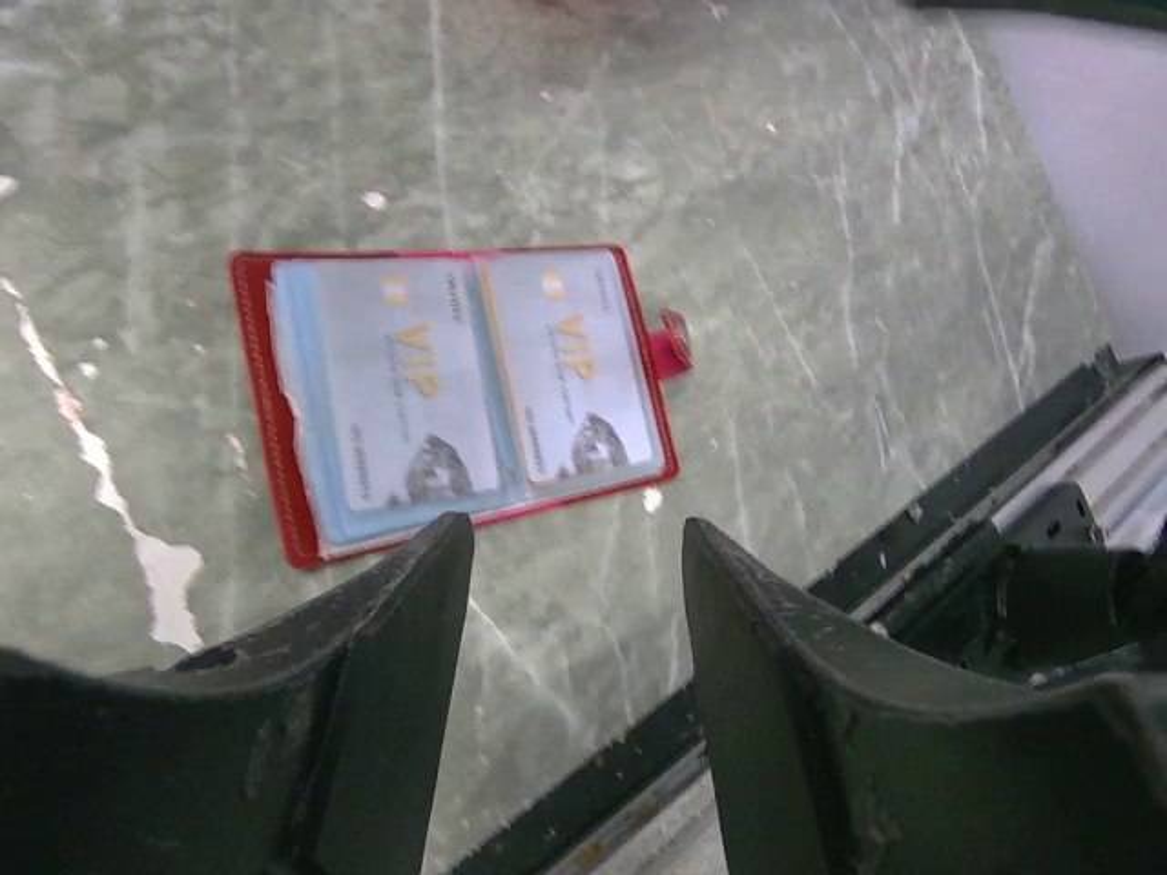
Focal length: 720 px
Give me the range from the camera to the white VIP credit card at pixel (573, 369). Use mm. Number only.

277

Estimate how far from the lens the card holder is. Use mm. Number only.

261

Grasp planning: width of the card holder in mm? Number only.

100

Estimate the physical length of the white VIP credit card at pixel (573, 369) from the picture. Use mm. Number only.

89

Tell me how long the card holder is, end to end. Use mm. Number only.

156

